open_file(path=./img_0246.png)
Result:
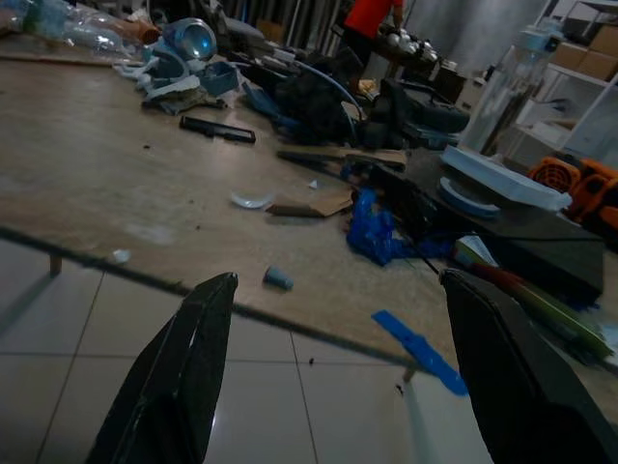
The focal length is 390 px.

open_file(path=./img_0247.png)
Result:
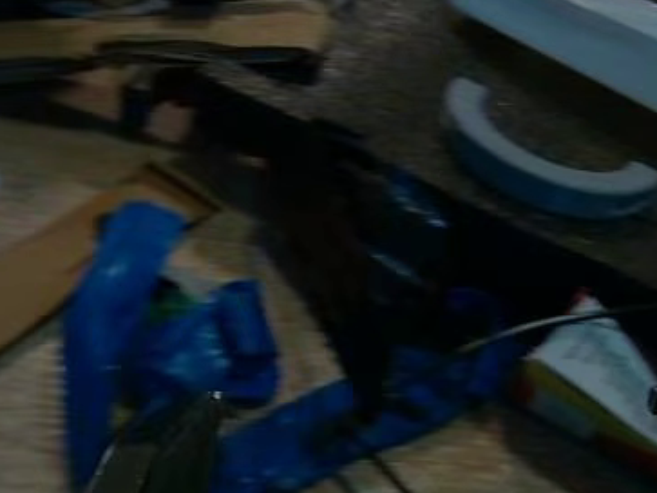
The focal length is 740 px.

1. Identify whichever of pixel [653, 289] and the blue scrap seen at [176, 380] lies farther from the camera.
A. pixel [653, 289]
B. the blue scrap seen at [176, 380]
A
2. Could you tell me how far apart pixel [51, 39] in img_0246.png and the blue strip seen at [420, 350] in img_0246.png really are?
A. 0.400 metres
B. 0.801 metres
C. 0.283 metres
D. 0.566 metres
D
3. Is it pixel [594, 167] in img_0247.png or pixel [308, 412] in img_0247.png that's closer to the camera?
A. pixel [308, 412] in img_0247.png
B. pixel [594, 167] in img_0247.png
A
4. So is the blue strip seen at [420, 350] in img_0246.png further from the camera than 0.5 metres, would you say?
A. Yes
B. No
B
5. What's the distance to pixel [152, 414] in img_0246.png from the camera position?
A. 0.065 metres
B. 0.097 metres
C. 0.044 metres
A
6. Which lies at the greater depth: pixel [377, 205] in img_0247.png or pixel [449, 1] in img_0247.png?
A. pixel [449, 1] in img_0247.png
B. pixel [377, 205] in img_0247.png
A
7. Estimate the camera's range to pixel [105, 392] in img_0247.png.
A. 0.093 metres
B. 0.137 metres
B
